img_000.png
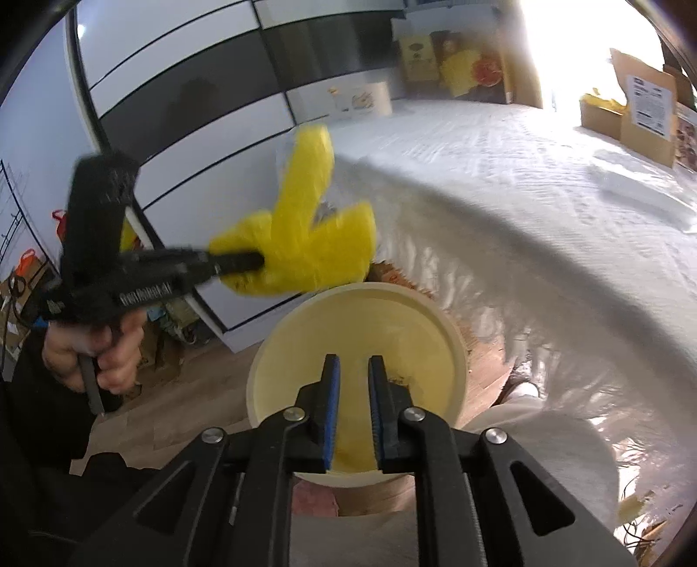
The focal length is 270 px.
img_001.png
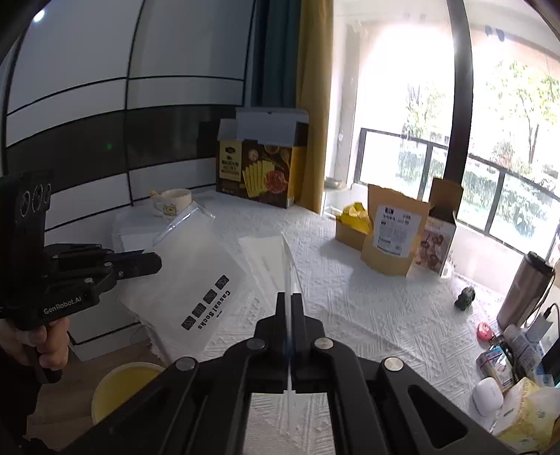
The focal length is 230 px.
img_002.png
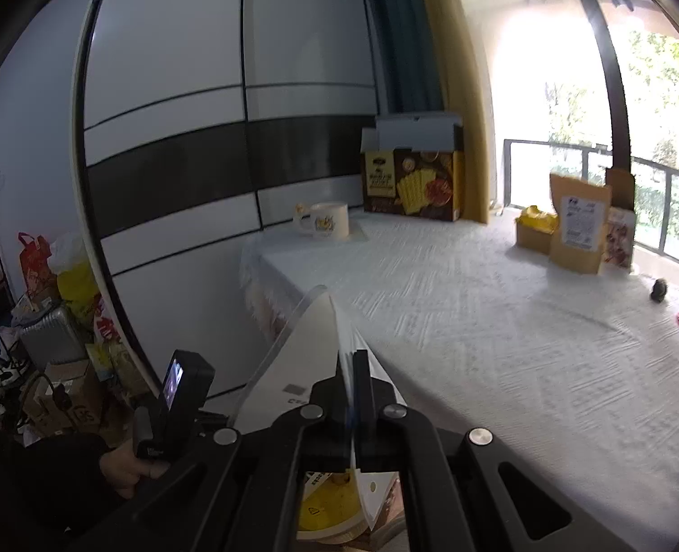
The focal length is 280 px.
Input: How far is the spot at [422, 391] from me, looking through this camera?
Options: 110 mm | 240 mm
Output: 240 mm
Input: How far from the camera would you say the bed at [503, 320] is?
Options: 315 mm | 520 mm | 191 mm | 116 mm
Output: 315 mm
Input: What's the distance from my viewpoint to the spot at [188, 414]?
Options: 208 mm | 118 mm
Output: 208 mm
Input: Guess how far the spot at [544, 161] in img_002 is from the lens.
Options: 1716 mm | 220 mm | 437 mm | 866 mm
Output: 1716 mm
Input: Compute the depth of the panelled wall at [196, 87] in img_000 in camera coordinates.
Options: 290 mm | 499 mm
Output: 499 mm
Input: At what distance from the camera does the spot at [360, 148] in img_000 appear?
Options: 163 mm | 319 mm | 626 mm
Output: 319 mm
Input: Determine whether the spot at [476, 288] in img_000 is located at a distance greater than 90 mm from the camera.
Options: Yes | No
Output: Yes
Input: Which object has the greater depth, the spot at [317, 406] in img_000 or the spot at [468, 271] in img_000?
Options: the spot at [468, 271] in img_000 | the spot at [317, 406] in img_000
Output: the spot at [468, 271] in img_000
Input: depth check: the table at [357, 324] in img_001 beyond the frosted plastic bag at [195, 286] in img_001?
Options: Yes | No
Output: Yes
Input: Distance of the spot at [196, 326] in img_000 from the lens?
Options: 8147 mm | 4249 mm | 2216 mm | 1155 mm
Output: 1155 mm
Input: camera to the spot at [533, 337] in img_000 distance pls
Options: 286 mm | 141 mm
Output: 141 mm
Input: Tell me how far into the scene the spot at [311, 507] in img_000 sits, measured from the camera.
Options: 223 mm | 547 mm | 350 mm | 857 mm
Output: 350 mm
